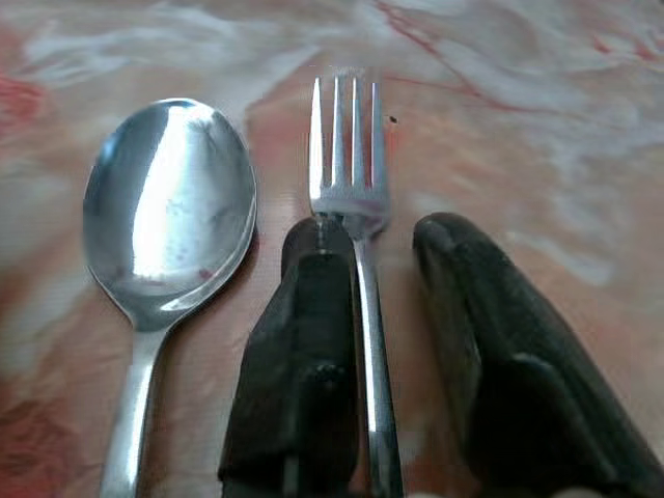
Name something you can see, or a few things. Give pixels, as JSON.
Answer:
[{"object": "fork", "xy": [353, 199]}, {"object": "spoon", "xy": [166, 218]}]

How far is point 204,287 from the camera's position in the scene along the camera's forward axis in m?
0.096
